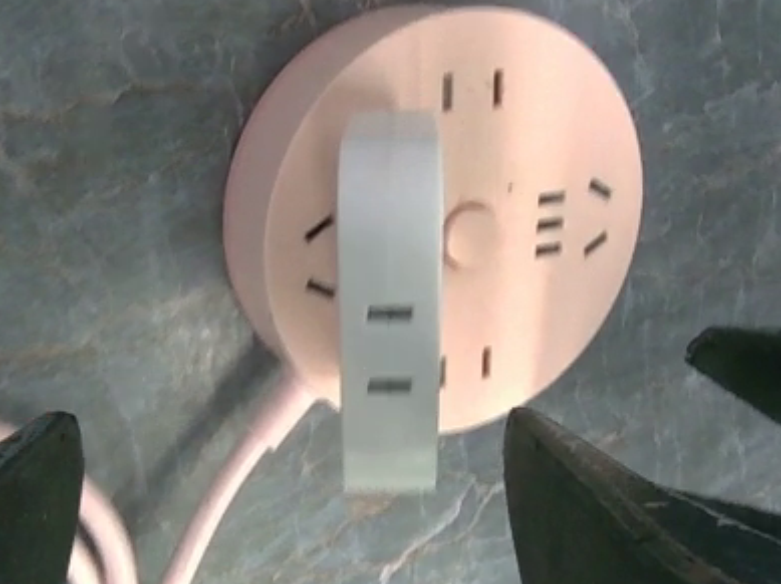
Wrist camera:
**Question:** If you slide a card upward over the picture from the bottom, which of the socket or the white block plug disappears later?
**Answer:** the socket

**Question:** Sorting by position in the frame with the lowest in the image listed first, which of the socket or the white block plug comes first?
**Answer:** the white block plug

